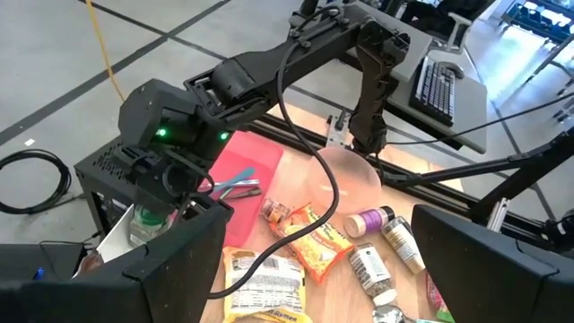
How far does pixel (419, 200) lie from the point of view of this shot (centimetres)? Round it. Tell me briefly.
From the lens, pixel (419, 200) is about 77 cm away.
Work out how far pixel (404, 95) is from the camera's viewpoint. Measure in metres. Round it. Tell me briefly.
From the lens, pixel (404, 95) is about 0.99 m away.
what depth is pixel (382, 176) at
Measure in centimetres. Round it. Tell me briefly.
The distance from the camera to pixel (382, 176) is 75 cm.
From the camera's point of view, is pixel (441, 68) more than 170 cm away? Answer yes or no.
No
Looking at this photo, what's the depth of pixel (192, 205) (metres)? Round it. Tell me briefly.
The distance from the camera to pixel (192, 205) is 0.40 m.
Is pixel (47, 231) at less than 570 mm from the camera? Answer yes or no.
No
